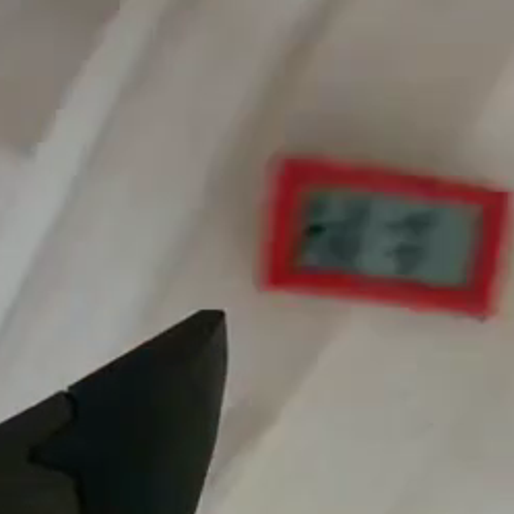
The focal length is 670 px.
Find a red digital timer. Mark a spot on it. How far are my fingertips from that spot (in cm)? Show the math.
Where the fingertips would meet: pixel (386, 340), depth: about 11.0 cm
Red digital timer: pixel (384, 236), depth: about 17.1 cm
Ahead = object depth - fingertip depth = 17.1 - 11.0 = 6.1 cm
Right of the fingertips: about 0.5 cm
Down from the fingertips: about -1.6 cm
Total distance = sqrt(ahead^2 + right^2 + down^2) = sqrt(6.1^2 + 0.5^2 + (-1.6)^2) = 6.3 cm
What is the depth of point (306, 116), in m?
0.177
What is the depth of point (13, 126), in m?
0.174
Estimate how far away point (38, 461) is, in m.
0.059
